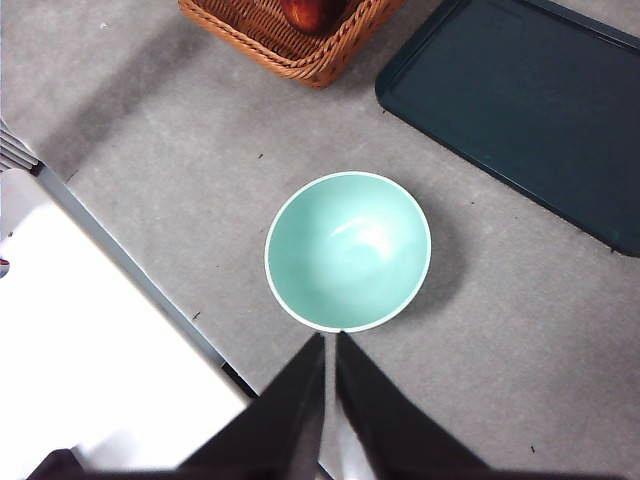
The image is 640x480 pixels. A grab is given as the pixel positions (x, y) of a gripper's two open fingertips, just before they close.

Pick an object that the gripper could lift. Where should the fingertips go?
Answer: [[336, 163], [345, 237]]

